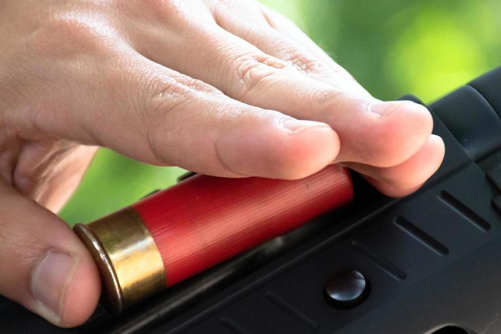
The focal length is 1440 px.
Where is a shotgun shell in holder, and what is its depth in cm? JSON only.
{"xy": [200, 228], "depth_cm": 33.1}
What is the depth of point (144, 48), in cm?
35.3
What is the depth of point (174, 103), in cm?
32.8
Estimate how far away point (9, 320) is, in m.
0.34
